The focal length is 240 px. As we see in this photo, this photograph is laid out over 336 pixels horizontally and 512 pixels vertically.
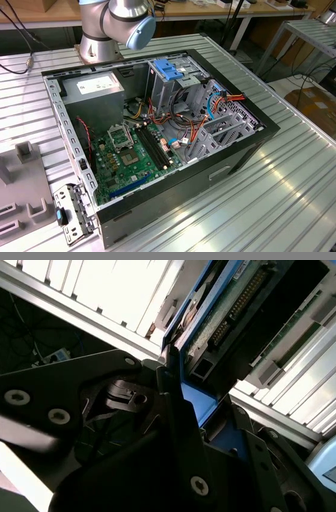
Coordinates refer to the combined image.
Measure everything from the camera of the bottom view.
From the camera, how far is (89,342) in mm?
1248

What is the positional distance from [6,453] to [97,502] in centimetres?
3.1

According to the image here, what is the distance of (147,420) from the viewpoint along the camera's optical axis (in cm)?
10.2

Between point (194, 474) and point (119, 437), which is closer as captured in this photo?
point (194, 474)

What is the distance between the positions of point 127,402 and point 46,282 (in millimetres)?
311

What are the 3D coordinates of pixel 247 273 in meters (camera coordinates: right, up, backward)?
(0.040, 0.056, -0.119)

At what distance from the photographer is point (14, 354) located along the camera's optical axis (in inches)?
50.99

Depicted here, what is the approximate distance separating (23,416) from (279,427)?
440mm

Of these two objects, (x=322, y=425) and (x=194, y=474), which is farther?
(x=322, y=425)

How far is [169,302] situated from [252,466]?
0.284 m

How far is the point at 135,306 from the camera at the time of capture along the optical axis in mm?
340

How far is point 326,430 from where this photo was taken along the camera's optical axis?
425 millimetres

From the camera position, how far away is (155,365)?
0.421ft

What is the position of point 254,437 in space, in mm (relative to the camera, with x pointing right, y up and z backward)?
(38, -23, -104)

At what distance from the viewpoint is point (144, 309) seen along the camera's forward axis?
0.342 metres

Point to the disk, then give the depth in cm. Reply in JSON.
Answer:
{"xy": [233, 308], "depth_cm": 12.2}

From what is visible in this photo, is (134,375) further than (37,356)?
No

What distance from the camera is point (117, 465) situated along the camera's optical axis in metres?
0.069
